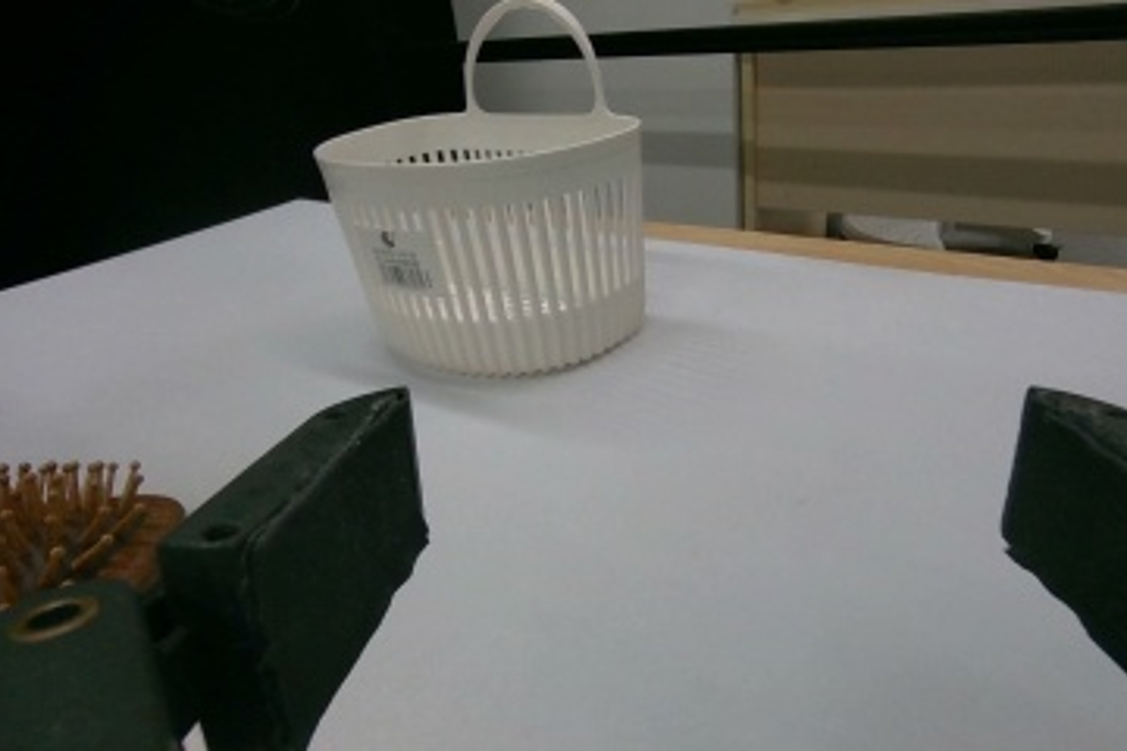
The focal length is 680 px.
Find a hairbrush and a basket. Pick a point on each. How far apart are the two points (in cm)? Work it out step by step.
Hairbrush: at (76, 524), depth ≈ 20.9 cm
Basket: at (486, 201), depth ≈ 27.0 cm
Difference in the image plane ≈ 16.1 cm
Depth difference = 27.0 - 20.9 = 6.1 cm
Total distance = √(difference in the image plane² + depth difference²) = √(16.1² + 6.1²) = 17.2 cm
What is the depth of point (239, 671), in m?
0.063
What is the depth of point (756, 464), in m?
0.247
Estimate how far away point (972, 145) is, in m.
1.271
